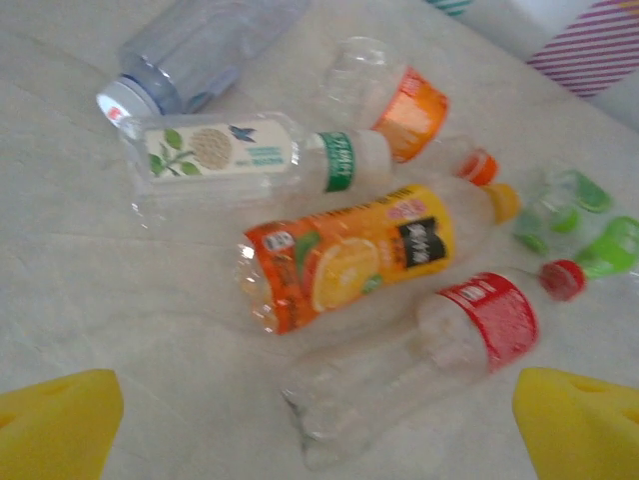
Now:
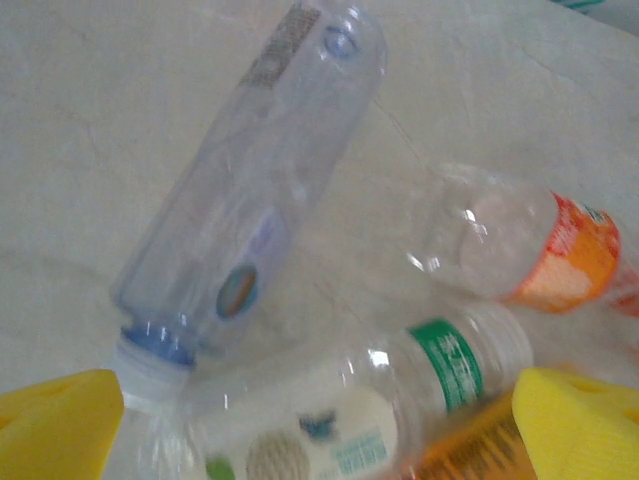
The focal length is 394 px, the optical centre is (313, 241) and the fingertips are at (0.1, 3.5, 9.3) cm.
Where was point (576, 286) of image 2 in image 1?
[420, 123]
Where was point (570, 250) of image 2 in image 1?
[415, 94]
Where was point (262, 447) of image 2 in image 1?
[202, 133]
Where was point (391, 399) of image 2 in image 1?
[294, 140]
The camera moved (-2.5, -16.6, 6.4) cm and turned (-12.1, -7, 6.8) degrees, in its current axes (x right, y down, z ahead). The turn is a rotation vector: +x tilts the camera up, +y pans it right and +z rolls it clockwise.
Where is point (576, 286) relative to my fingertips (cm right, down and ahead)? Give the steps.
Same point in image 1: (420, 123)
Lens distortion: small
Without the rotation = (420, 123) rotated by (12.1, 7, -6.8) degrees = (465, 0)
Disparity in y = 0 - 286 = -286 px
Pixels from centre = 0 - 241 = -241 px
Depth = (focal length * move down - pixels from centre * move ahead) / disparity = (394 * (-16.6) - (-241) * 6.4) / (-286) = (-6540.4 - (-1542.4)) / (-286) = -4998 / (-286) = 17.5 cm
Right of the camera = (x - centre x) * depth / focal length = (576 - 313) * 17.5 / 394 = 11.7 cm
Down from the camera = (y - centre y) * depth / focal length = (286 - 241) * 17.5 / 394 = 2.0 cm
Offset = (right, down, depth) - fingertips = (11.7, 2.0, 17.5) - (0.1, 3.5, 9.3) = (11.6, -1.5, 8.2) cm
If I closed now, would that point be between the fingertips? no
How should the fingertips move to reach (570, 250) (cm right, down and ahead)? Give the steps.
Same point in image 1: (415, 94)
Lens distortion: small
Without the rotation = (415, 94) rotated by (12.1, 7, -6.8) degrees = (457, -36)
Disparity in y = -36 - 250 = -286 px
Pixels from centre = -36 - 241 = -277 px
Depth = (focal length * move down - pixels from centre * move ahead) / disparity = (394 * (-16.6) - (-277) * 6.4) / (-286) = (-6540.4 - (-1772.8)) / (-286) = -4767.6 / (-286) = 16.7 cm
Right of the camera = (x - centre x) * depth / focal length = (570 - 313) * 16.7 / 394 = 10.9 cm
Down from the camera = (y - centre y) * depth / focal length = (250 - 241) * 16.7 / 394 = 0.4 cm
Offset = (right, down, depth) - fingertips = (10.9, 0.4, 16.7) - (0.1, 3.5, 9.3) = (10.8, -3.1, 7.4) cm
If I closed now, would that point be between the fingertips? no
